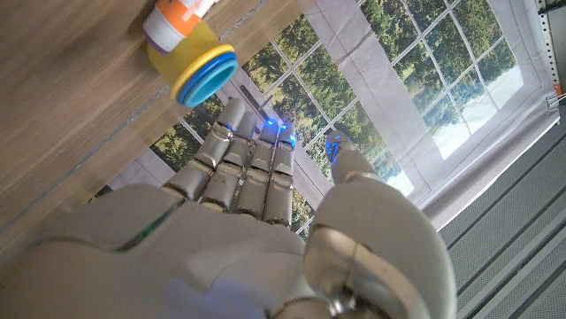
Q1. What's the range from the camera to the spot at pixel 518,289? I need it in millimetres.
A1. Approx. 972 millimetres.

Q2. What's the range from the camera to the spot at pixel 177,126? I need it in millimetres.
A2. Approx. 549 millimetres.

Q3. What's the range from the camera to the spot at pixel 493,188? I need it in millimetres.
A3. Approx. 1370 millimetres.

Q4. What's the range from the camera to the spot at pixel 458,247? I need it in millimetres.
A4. Approx. 1265 millimetres.

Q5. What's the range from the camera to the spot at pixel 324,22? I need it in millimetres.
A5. Approx. 575 millimetres.

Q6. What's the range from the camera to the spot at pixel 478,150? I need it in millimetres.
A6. Approx. 747 millimetres.

